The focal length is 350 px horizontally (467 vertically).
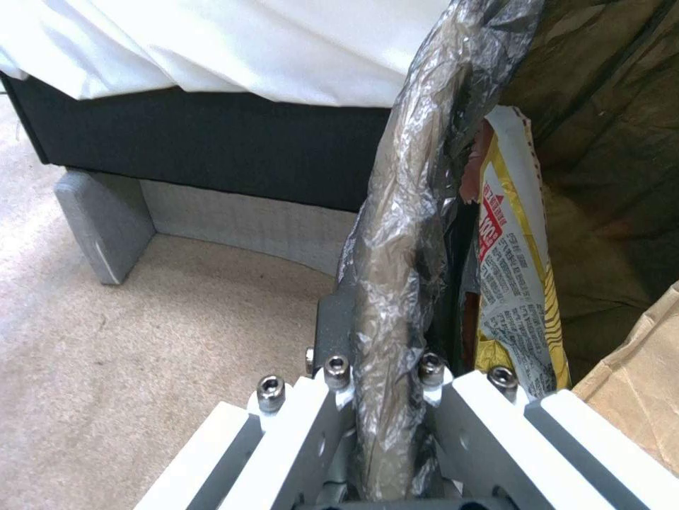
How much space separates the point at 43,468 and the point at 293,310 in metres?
0.36

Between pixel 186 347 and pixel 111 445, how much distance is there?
0.13 metres

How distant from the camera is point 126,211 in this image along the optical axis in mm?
599

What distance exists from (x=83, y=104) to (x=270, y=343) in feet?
1.21

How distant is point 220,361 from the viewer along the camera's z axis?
1.714ft

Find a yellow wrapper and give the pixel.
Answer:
(513, 268)

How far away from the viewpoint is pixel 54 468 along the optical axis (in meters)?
0.43

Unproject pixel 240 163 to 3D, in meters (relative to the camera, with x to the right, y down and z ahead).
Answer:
(-0.132, -0.096, 0.462)

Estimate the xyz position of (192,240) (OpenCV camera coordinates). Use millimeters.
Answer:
(-281, -26, 658)

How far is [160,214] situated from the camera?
65.0cm

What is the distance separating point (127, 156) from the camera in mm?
503

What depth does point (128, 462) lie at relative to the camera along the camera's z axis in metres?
0.44

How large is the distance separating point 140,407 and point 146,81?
329 mm

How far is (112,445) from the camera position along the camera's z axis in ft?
1.47

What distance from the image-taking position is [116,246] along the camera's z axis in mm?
579
